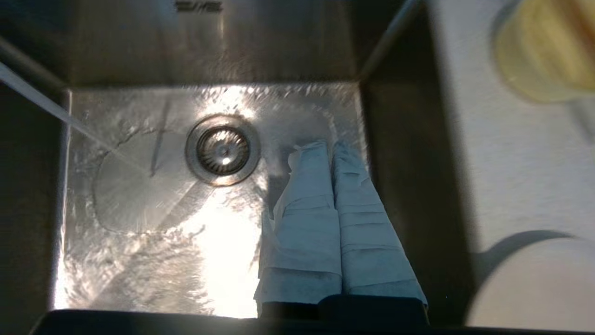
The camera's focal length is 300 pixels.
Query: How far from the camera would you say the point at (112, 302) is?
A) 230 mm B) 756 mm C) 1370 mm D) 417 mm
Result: D)
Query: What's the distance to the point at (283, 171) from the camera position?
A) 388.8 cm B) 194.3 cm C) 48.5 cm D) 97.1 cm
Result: C)
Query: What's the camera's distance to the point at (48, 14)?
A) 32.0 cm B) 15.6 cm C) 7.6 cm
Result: A)
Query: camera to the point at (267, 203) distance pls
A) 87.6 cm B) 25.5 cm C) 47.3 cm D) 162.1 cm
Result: C)
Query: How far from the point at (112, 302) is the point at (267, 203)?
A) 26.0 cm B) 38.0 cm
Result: A)
